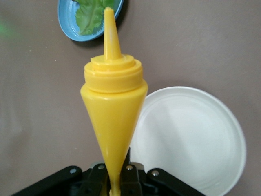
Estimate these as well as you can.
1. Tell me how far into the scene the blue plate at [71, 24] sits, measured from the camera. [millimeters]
Approx. 422 mm
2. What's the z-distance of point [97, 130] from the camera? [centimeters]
Approx. 9.4 cm
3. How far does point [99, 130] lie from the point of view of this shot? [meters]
Approx. 0.093 m
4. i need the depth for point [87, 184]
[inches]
Approx. 3.6 in
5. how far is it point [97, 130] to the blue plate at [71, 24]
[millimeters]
Approx. 418 mm
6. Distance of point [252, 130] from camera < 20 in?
Yes
